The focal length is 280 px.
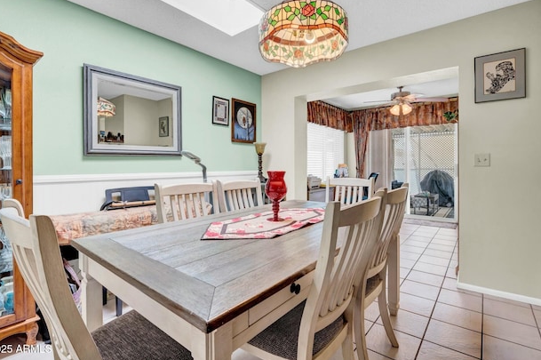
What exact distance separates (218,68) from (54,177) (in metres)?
2.08

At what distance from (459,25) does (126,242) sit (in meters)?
3.08

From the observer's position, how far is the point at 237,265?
0.98 m

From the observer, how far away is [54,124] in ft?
7.11

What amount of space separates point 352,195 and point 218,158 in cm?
167

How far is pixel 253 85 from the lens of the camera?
3.85 m

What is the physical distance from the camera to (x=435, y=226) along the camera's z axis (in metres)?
4.81

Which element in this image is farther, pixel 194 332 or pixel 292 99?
pixel 292 99

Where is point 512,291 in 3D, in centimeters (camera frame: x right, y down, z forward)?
(196, 90, 226)

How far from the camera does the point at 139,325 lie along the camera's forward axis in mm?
1101

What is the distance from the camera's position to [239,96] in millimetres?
3642

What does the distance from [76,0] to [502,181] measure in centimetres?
371

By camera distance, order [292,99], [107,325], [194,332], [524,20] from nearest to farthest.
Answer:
[194,332], [107,325], [524,20], [292,99]

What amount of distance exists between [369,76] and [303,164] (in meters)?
1.39

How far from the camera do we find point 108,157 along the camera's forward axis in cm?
249

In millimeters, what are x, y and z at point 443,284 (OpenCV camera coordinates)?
(1558, 942, 2508)

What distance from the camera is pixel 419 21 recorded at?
2.47m

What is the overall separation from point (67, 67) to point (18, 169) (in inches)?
40.2

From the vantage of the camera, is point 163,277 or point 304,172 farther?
point 304,172

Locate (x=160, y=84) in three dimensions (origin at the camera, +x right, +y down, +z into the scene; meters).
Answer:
(-1.10, -0.95, 2.78)

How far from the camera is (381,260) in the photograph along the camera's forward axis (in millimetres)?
1547

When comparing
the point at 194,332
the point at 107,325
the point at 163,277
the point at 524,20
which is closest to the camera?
the point at 194,332

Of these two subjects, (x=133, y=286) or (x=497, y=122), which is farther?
(x=497, y=122)
